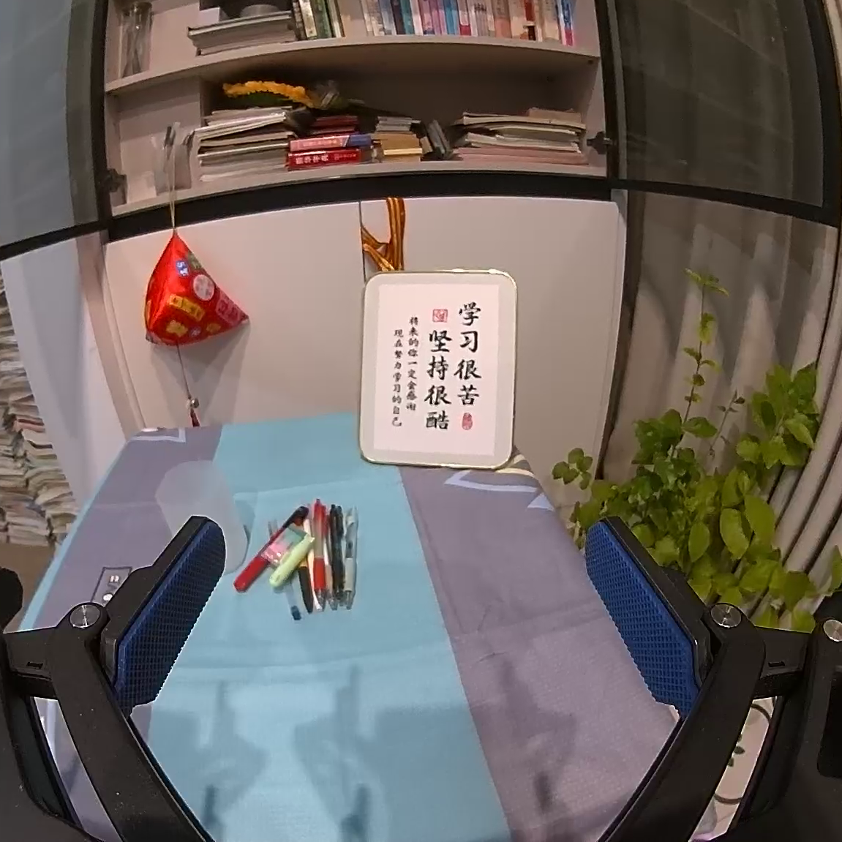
30cm of clearance, enough for the white rounded-corner calligraphy board @ column 437, row 331? Answer yes or no.
Answer: yes
Camera-to-white rounded-corner calligraphy board @ column 437, row 331 range?
Answer: About 55.5cm.
Estimate the distance between the camera and the green plant @ column 704, row 519.
Answer: It's about 57.7cm away.
